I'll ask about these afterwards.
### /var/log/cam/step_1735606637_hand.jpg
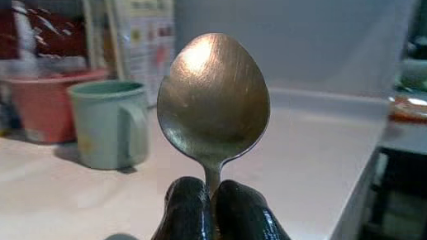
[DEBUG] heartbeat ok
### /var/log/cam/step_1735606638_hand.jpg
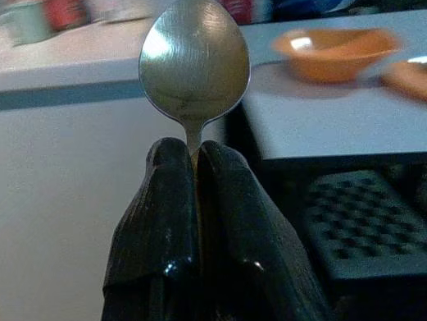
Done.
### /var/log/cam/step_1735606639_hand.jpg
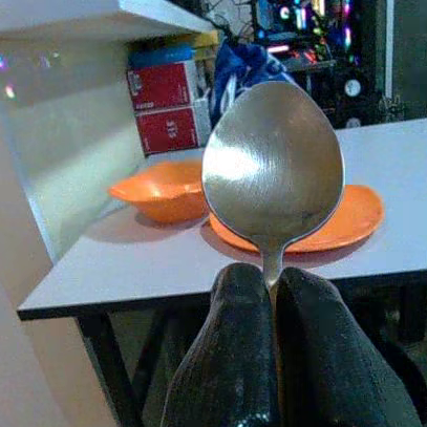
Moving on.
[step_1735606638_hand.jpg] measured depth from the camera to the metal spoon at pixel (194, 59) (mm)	123
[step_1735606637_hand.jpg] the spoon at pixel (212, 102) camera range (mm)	125
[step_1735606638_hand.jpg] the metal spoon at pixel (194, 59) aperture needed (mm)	43
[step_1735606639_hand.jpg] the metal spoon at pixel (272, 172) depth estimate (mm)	126
